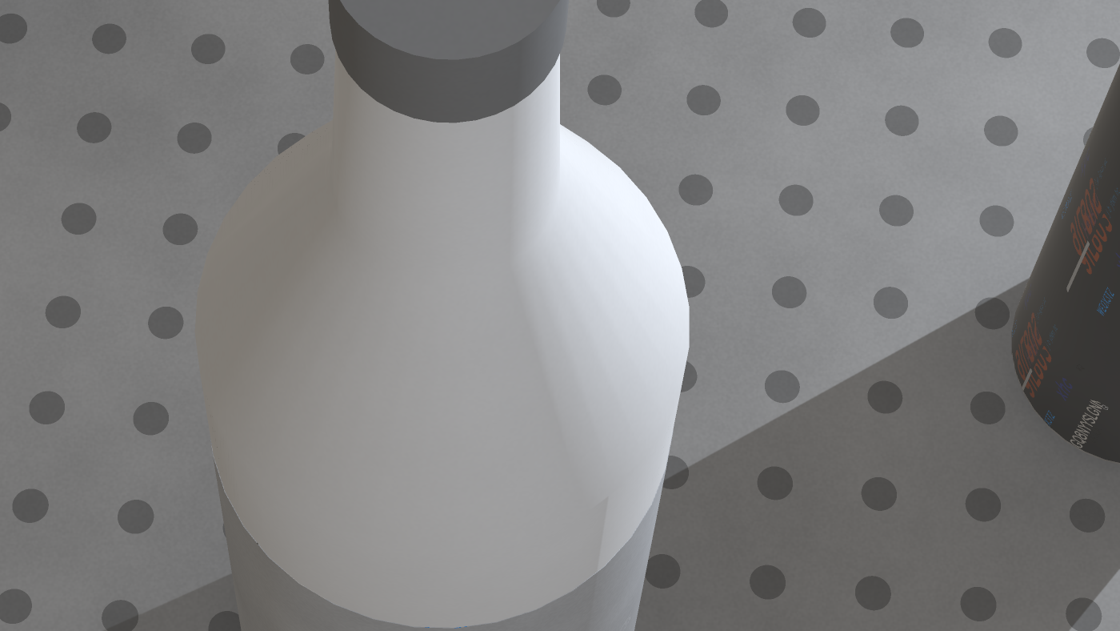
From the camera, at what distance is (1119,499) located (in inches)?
27.56

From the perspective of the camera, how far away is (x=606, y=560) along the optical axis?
53.0cm

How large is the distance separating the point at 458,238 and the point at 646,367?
0.196 ft

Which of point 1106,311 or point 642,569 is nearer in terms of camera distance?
point 642,569

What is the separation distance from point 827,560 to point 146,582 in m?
0.142

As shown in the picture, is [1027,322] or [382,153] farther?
[1027,322]

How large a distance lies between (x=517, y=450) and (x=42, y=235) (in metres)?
0.258

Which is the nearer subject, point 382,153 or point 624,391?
point 382,153

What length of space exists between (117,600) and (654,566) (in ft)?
0.365

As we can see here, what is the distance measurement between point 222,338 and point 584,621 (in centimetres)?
9.2

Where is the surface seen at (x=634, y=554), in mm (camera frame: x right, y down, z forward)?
(12, 40, 549)

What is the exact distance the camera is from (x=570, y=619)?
544mm

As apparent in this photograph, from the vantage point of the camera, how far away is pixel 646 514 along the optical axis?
53.6cm

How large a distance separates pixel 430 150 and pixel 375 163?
0.012 metres

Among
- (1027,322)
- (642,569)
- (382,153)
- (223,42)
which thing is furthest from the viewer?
(223,42)

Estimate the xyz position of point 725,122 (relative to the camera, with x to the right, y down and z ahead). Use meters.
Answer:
(0.037, -0.043, 0.731)

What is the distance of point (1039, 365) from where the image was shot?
27.07 inches

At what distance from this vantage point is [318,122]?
727 millimetres

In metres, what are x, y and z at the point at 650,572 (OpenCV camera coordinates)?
(0.019, 0.054, 0.690)

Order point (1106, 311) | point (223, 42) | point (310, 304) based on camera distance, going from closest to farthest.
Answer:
point (310, 304)
point (1106, 311)
point (223, 42)

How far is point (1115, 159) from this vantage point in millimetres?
606

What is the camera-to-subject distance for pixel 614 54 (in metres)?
0.737

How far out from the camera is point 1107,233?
2.045ft
